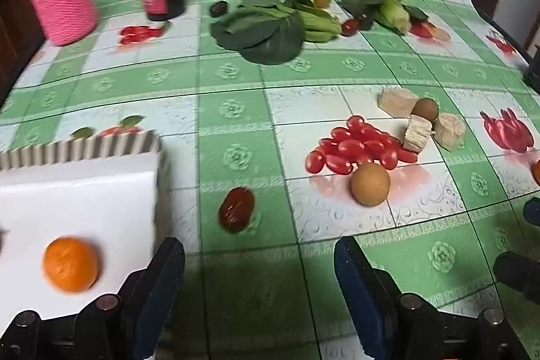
Q1. Can you tell me if the red date is too wide for a gripper that opens to 4cm?
A. No B. Yes
A1. A

Q2. To reach the pink knitted jar, which is stationary, would the red date move closer to the camera or farther from the camera?
A. closer B. farther
A2. B

Q3. The round brown fruit at (x=370, y=184) doesn't move. Which way, right or left, does the pink knitted jar need to travel in the image to reach it?
A. left B. right
A3. B

